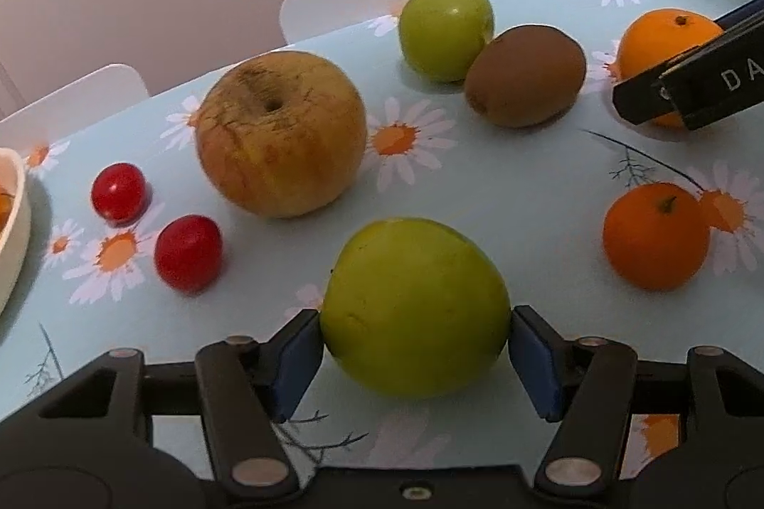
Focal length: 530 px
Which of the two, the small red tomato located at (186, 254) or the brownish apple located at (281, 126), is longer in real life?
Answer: the brownish apple
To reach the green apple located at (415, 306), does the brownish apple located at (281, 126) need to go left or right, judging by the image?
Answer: right
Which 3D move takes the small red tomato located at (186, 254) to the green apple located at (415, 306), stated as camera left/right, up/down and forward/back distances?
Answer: right 9.4 centimeters / down 0.4 centimeters / back 7.0 centimeters
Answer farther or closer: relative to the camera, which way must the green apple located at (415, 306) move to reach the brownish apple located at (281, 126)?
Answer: farther
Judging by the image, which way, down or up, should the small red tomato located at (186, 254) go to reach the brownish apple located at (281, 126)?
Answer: up
